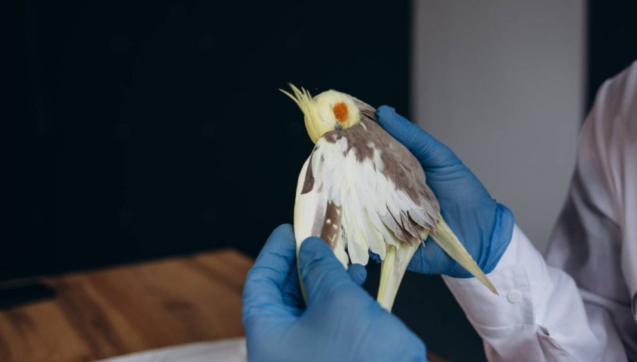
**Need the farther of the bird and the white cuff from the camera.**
The white cuff is the farther one.

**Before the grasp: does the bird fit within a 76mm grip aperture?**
no

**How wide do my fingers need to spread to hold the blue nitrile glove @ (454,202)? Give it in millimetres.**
102mm, roughly.

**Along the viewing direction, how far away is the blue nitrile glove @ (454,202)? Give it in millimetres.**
Around 623mm.

